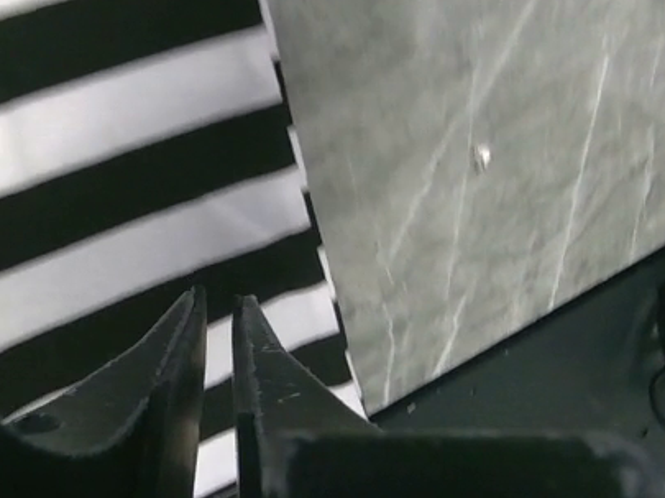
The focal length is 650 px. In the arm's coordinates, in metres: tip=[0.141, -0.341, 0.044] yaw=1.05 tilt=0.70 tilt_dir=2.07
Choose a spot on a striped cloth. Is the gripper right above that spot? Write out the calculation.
Striped cloth: pixel (7, 129)
Spot straight below the gripper: (175, 264)
Error right in the picture: about -0.041 m
Error up in the picture: about 0.040 m
Picture right, in the arm's axes = (cos(yaw), sin(yaw)) = (cos(1.05), sin(1.05)) = (0.498, 0.867)
Picture up, in the arm's axes = (-sin(yaw), cos(yaw)) = (-0.867, 0.498)
Move = error right * picture right + error up * picture up = -0.041 * (0.498, 0.867) + 0.040 * (-0.867, 0.498) = (-0.055, -0.016) m
New position = tip + move = (0.141, -0.341) + (-0.055, -0.016) = (0.086, -0.357) m
Length of the move = sqrt((-0.055)^2 + (-0.016)^2) = 0.057 m
Lined up (within 0.02 m)? 0.057 >= 0.02, so no
